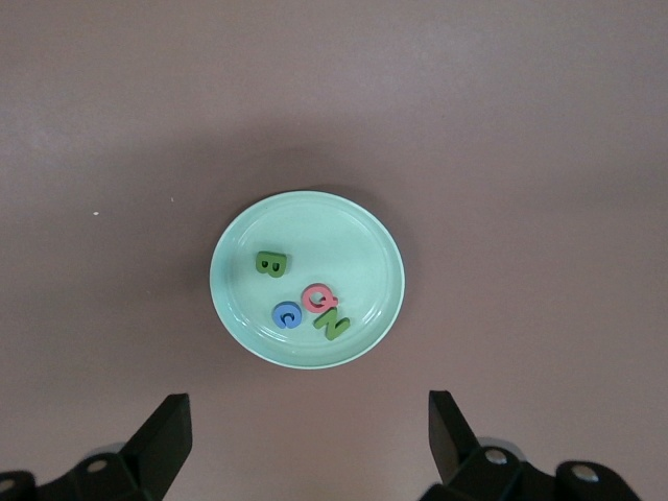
**Question:** Would a ruler show the mint green plate as wider than 4 in? Yes or no?
**Answer:** yes

